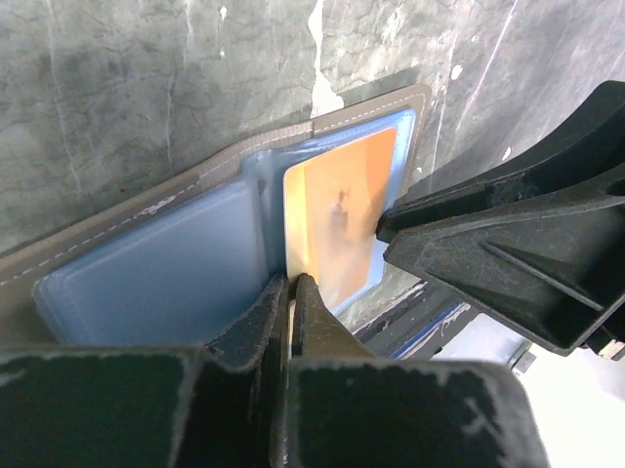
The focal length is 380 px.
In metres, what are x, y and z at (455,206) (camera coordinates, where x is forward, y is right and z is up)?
(0.168, 0.063, 0.013)

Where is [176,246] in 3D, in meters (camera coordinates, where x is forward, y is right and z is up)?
(0.109, -0.039, -0.003)

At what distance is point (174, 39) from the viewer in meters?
0.089

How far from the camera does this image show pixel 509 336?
615 mm

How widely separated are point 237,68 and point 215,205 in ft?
0.126

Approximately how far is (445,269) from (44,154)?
136 millimetres

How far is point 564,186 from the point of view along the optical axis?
0.166 m

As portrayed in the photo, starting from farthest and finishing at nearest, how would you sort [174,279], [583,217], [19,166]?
[583,217]
[174,279]
[19,166]

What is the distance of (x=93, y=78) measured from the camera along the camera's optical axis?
82mm

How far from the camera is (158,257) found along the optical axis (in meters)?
0.107

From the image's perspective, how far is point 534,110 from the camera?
9.91 inches

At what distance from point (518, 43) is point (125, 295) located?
0.218 metres

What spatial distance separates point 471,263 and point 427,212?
0.030m

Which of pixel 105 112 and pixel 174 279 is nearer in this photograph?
pixel 105 112

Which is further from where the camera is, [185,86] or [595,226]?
[595,226]

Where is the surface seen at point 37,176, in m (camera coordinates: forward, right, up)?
(0.084, -0.061, 0.013)

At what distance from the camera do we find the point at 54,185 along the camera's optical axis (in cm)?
8.7

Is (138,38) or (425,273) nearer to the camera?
(138,38)

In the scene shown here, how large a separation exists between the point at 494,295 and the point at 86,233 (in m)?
0.148

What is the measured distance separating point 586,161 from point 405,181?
7.6 cm

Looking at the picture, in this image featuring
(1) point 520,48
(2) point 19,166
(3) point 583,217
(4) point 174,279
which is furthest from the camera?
(1) point 520,48

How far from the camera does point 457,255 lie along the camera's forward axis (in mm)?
150

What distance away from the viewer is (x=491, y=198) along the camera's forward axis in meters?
0.168
